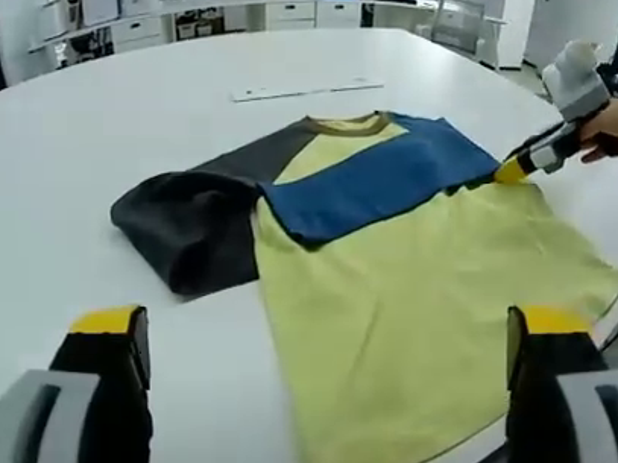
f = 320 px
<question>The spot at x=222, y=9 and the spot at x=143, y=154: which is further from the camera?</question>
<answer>the spot at x=222, y=9</answer>
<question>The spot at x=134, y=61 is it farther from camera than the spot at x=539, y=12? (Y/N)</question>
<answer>N</answer>
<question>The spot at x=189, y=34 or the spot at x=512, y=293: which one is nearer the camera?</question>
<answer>the spot at x=512, y=293</answer>
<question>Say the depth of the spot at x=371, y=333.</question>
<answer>about 9.2 inches</answer>
